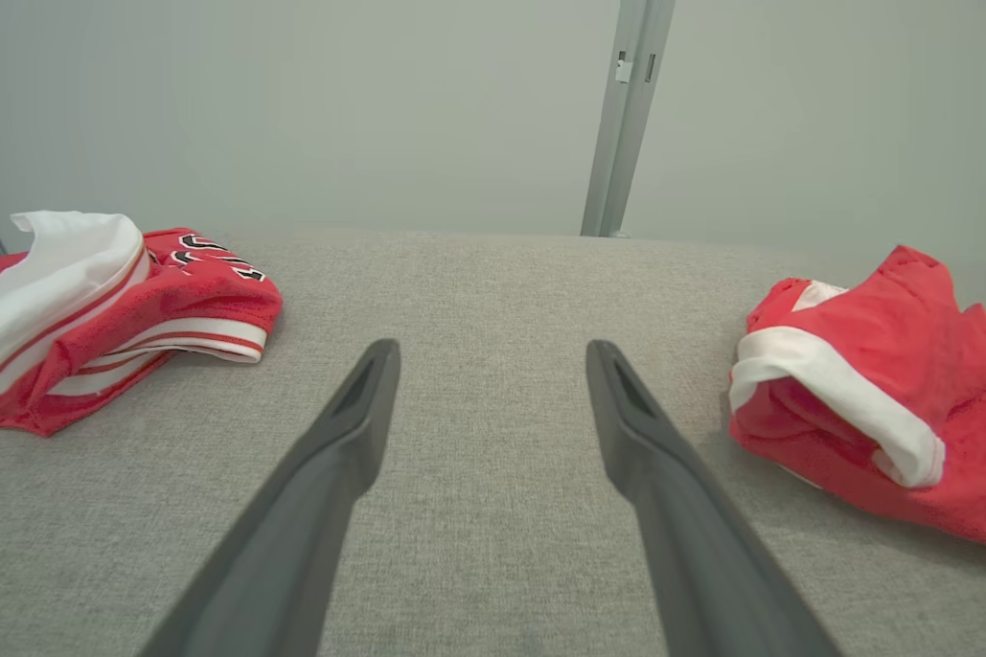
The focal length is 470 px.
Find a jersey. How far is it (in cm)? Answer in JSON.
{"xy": [95, 307], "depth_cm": 20.7}
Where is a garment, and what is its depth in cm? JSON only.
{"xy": [909, 402], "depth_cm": 17.3}
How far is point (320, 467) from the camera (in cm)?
7.6
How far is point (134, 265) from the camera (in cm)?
23.7
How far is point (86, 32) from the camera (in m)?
0.522
